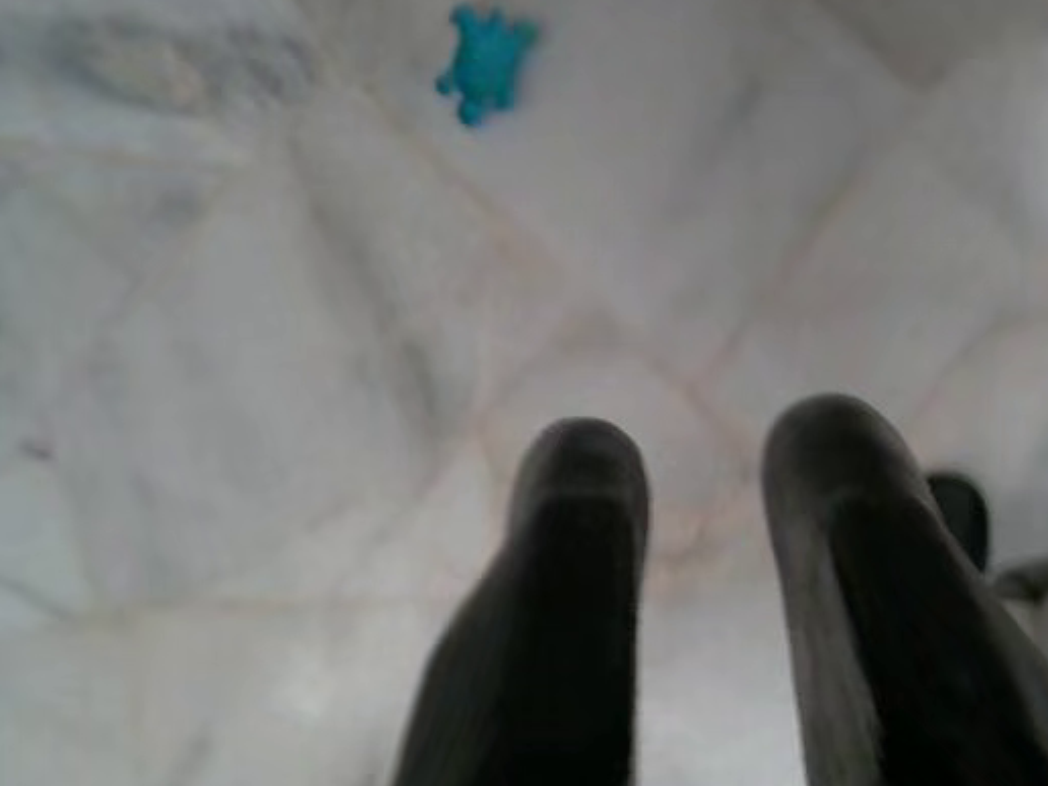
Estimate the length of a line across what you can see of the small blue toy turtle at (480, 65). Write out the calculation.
True size ≈ 9.0 cm
Edges: (461, 121), (499, 12)
Apparent size = √((499 − 461)² + (121 − 12)²) = 115 px
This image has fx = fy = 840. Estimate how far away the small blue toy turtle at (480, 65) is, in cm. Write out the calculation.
Distance = focal length × true size ÷ apparent size = 840 × 9.0 ÷ 115 = 65.7 cm
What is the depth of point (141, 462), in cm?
73.2
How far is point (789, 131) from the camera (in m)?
0.638
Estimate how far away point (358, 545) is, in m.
0.707
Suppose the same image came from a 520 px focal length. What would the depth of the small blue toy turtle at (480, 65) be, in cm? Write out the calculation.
Distance = focal length × true size ÷ apparent size = 520 × 9.0 ÷ 115 = 40.7 cm
